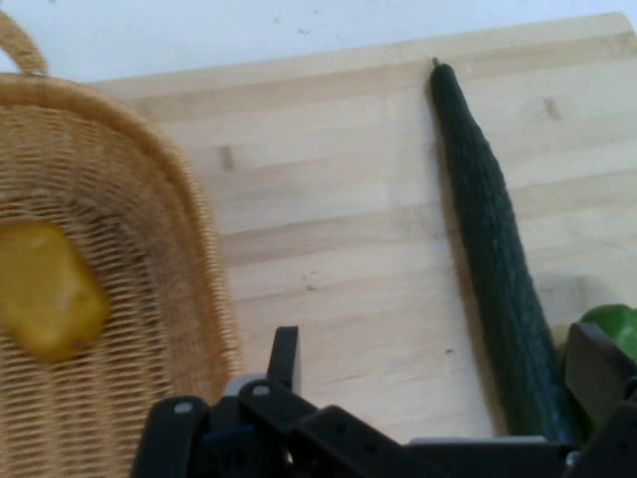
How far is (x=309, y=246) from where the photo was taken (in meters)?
0.42

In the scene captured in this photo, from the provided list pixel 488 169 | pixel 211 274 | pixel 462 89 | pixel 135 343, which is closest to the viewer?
pixel 211 274

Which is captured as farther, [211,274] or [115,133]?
[115,133]

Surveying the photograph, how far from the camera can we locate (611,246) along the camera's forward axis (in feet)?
1.42

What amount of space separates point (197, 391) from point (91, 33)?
32.2 cm

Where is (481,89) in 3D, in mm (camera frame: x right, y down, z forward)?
(129, -119, 481)

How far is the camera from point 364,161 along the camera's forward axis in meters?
0.45

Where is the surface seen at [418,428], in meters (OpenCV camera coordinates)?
(0.062, 0.120, 0.380)

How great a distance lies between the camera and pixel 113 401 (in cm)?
36.4

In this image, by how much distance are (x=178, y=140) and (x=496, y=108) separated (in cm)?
24.7

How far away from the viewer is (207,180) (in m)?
0.44

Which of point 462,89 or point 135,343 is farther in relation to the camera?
point 462,89

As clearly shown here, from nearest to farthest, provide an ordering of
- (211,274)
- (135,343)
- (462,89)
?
(211,274)
(135,343)
(462,89)

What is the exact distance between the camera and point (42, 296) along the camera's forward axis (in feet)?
1.10

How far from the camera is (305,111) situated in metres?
0.47

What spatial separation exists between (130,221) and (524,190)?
283 millimetres

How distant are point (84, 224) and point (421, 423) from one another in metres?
0.26

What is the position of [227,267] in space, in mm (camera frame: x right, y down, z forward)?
(-64, 20, 417)

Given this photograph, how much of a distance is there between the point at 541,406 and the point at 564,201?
6.34 inches

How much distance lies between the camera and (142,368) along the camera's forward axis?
14.73 inches

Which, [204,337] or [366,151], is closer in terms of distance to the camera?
[204,337]

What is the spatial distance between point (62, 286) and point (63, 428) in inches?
3.46

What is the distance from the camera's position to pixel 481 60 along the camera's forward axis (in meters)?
0.49
